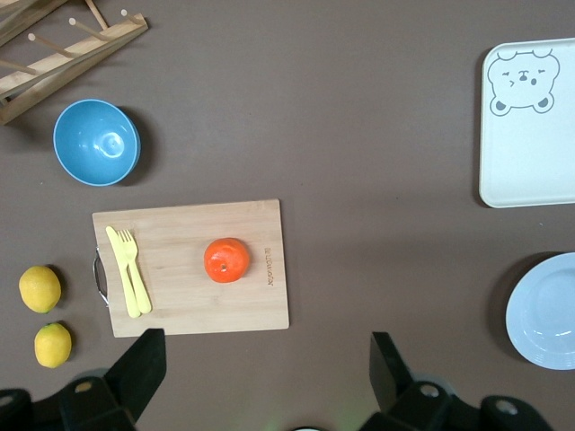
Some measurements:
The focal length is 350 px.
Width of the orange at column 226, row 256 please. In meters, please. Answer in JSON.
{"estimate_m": 0.072}
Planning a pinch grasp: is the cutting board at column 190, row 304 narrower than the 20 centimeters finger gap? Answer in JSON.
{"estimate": false}
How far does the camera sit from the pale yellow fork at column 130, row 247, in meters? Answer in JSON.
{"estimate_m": 0.612}
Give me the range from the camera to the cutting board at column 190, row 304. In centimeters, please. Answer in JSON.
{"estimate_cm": 63.5}
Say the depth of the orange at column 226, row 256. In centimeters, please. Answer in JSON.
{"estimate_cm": 55.7}
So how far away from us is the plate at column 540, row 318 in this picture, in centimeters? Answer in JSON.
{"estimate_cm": 63.6}
